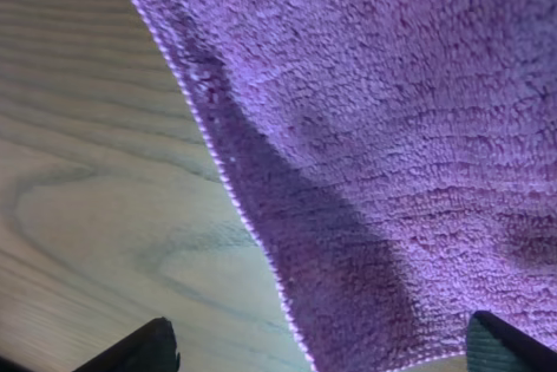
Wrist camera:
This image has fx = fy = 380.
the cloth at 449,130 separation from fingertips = 6.4 cm.
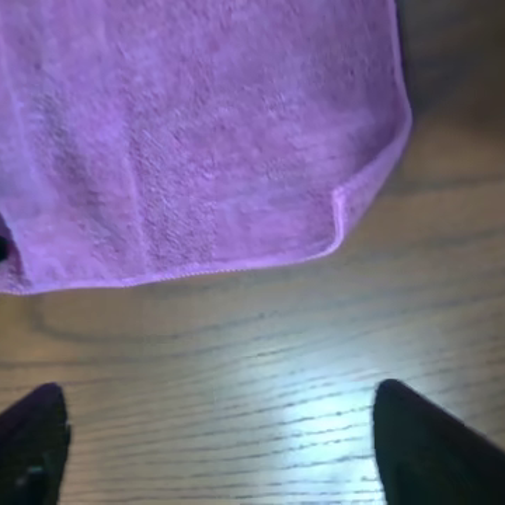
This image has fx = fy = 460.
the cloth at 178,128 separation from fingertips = 18.2 cm.
